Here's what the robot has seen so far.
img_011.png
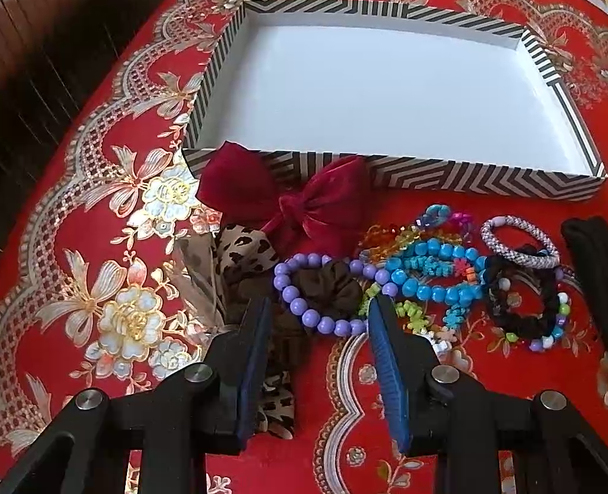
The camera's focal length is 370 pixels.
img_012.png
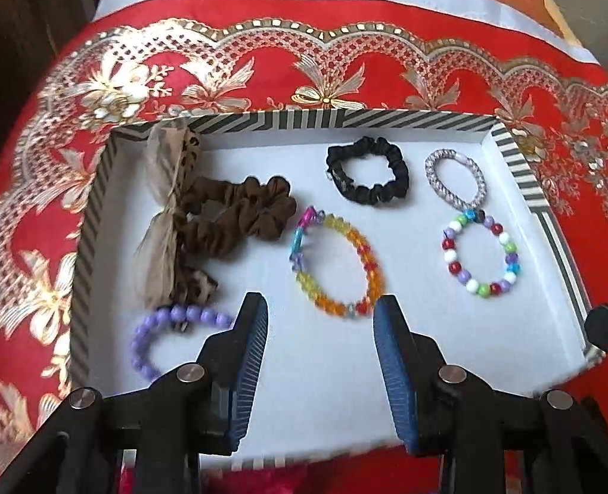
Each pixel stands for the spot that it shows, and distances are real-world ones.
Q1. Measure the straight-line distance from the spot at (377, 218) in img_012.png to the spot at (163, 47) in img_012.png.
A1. 26.9 centimetres.

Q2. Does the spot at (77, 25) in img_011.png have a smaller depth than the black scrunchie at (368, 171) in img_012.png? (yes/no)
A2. No.

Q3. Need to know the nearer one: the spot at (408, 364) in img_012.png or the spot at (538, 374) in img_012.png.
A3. The spot at (408, 364) in img_012.png.

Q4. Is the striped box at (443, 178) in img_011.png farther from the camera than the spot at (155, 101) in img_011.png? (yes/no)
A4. No.

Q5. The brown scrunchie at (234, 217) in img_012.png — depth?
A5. 23.3 centimetres.

